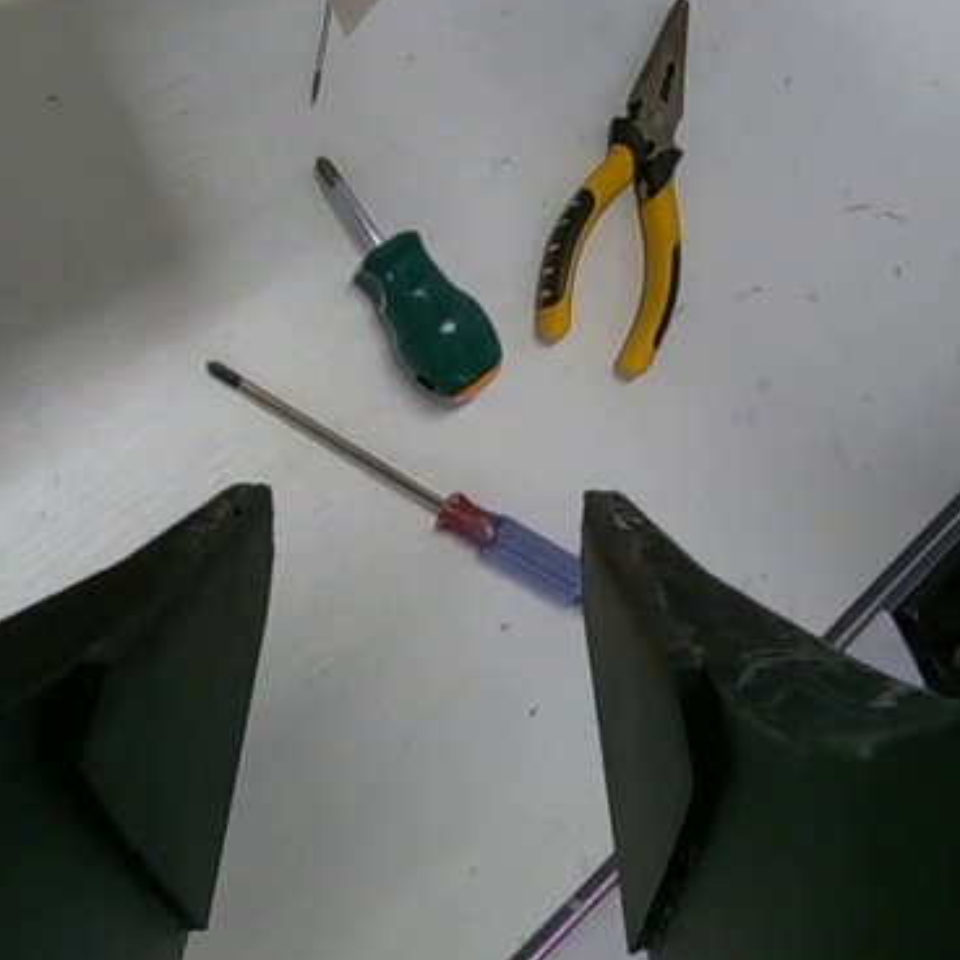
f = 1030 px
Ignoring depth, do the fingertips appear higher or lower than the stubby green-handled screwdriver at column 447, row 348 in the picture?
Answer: In the picture, the fingertips appear lower than the stubby green-handled screwdriver at column 447, row 348.
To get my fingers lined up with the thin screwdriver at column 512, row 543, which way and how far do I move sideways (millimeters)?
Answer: About 24 mm to the right, I think.
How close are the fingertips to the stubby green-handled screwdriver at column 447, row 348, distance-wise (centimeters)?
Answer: Around 20.6 cm to the stubby green-handled screwdriver at column 447, row 348.
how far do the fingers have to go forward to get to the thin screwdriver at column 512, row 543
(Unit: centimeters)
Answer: Something like 11.5 cm.
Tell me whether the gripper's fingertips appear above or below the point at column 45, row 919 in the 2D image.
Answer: The gripper's fingertips appear above the point at column 45, row 919 in the 2D image.
